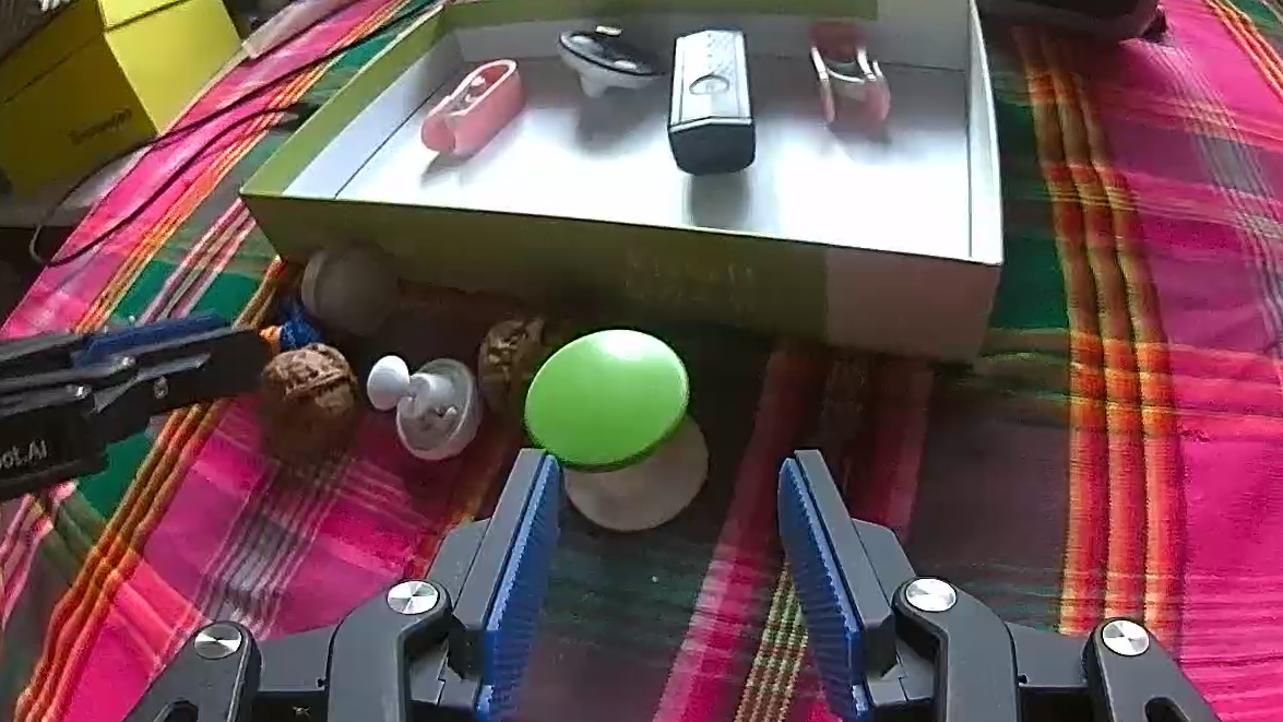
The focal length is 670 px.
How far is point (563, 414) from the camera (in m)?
0.130
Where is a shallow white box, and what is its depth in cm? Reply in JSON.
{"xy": [910, 310], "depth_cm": 14.1}
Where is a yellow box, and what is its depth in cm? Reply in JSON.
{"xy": [113, 70], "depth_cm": 34.8}
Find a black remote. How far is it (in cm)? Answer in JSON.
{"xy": [710, 97], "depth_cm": 20.8}
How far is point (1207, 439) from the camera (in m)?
0.122
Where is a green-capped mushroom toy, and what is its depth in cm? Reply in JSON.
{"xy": [609, 403], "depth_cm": 13.0}
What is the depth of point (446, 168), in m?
0.251
